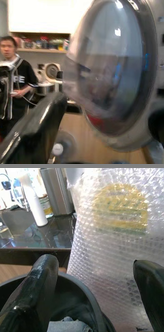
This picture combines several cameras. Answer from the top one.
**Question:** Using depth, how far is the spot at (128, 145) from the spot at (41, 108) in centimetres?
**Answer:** Straight line: 27.0 cm.

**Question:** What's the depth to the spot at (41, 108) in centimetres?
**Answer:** 7.3 cm from the camera.

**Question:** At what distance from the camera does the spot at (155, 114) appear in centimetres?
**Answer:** About 7.8 cm from the camera.

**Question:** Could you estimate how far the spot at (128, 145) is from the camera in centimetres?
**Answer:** It's roughly 28.4 cm from the lens.

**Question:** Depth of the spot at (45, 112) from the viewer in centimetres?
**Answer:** The camera is 7.0 cm from the spot at (45, 112).

